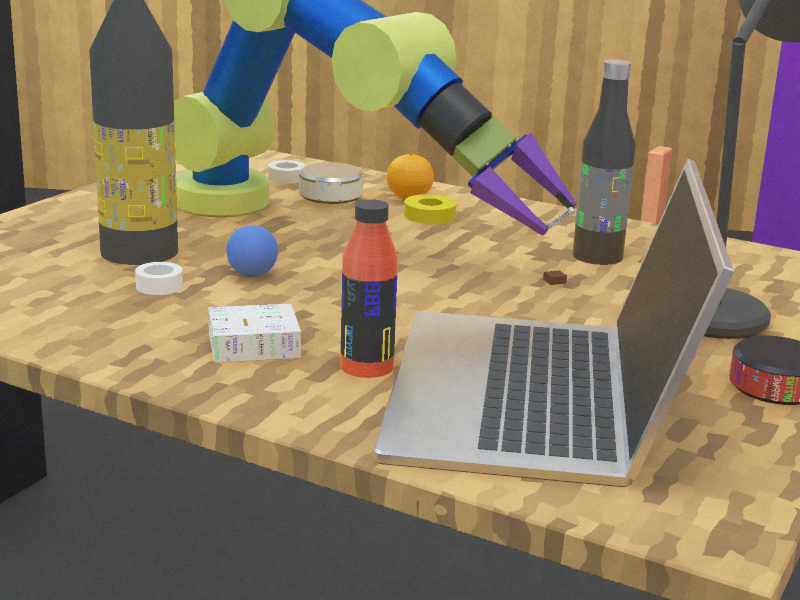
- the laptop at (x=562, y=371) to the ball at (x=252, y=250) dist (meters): 0.4
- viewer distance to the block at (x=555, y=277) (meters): 1.4
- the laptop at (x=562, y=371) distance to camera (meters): 1.1
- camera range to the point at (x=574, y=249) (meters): 1.5
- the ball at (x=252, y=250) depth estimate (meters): 1.3
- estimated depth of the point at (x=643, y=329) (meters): 1.1
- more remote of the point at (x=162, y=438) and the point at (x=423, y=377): point at (x=162, y=438)
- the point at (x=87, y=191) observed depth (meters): 1.6
